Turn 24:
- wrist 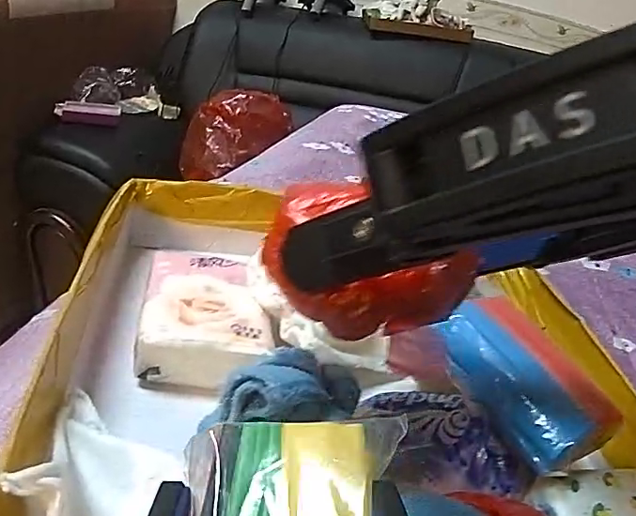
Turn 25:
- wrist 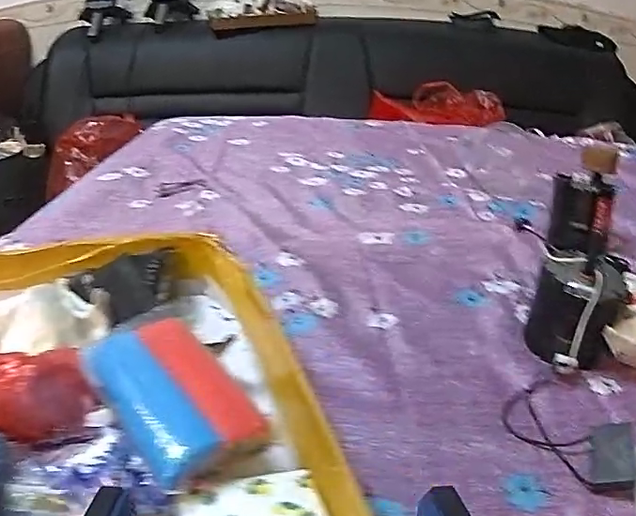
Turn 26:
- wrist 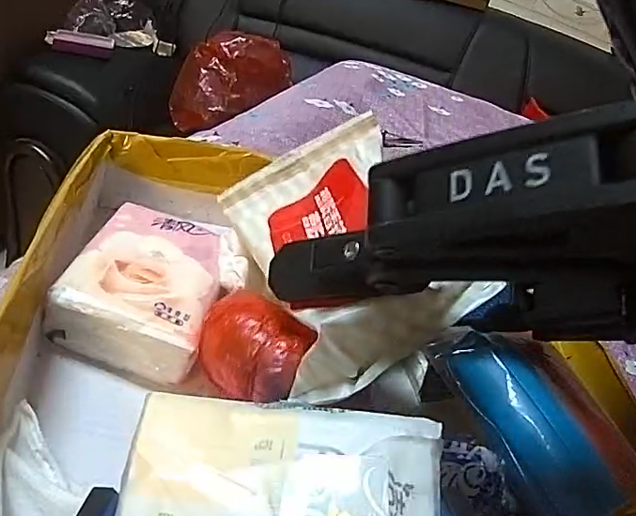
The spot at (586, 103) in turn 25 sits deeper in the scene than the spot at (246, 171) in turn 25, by 3 ft.
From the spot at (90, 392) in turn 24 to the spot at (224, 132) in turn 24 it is 4 ft.
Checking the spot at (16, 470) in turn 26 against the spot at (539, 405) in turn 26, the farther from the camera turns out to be the spot at (539, 405) in turn 26.
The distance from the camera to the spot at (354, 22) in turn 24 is 5 ft.
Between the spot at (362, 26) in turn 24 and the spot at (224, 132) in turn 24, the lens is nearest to the spot at (224, 132) in turn 24.
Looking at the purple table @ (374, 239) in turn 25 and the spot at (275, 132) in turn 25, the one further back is the spot at (275, 132) in turn 25.
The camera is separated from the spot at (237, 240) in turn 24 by 1 ft.
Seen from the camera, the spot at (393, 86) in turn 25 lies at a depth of 5 ft.
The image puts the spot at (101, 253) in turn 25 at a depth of 1 ft.
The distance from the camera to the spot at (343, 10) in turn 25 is 6 ft.
